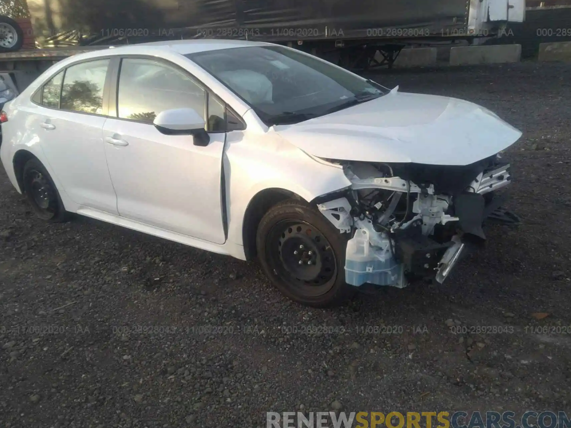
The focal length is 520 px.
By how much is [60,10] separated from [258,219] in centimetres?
1207

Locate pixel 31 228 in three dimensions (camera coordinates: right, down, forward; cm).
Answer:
(-251, 14, 509)

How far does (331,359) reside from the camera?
2.97 metres

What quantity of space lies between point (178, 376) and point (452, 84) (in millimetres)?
9904

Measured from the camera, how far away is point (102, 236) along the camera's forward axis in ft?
15.7

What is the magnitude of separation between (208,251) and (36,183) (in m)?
2.10

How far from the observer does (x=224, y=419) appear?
8.53 ft

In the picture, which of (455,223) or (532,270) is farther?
(532,270)

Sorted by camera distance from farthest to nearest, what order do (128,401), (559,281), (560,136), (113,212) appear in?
1. (560,136)
2. (113,212)
3. (559,281)
4. (128,401)

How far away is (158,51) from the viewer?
3.85 metres

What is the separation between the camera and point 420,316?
3289 millimetres

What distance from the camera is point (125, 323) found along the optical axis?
3.43 metres

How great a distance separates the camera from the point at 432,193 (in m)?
2.95

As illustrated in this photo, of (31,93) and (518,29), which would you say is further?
(518,29)

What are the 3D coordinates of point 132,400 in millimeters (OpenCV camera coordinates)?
(-814, 990, 2756)

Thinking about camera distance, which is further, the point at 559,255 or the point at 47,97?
the point at 47,97

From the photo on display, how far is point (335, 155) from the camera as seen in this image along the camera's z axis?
115 inches

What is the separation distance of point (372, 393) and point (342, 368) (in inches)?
9.7

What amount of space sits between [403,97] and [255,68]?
1165mm

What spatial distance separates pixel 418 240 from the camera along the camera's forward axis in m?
2.96

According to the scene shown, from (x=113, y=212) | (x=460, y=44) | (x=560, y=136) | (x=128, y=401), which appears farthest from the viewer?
(x=460, y=44)

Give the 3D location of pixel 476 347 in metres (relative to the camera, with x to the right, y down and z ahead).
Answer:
(1.08, 0.76, 2.96)

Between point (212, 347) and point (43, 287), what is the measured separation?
1.66 m
